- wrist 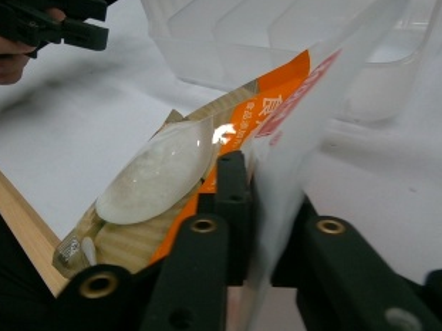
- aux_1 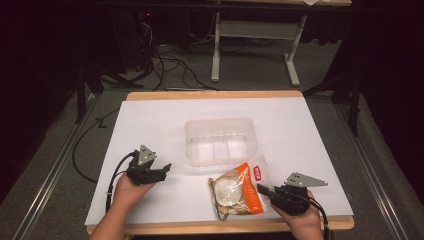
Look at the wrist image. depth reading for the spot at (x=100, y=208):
20 cm
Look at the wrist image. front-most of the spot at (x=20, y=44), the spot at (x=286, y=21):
the spot at (x=286, y=21)
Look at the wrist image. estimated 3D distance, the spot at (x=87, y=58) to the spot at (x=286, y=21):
30 cm
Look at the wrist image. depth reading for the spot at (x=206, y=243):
7 cm
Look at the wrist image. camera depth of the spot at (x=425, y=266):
14 cm
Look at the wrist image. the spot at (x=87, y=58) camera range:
41 cm
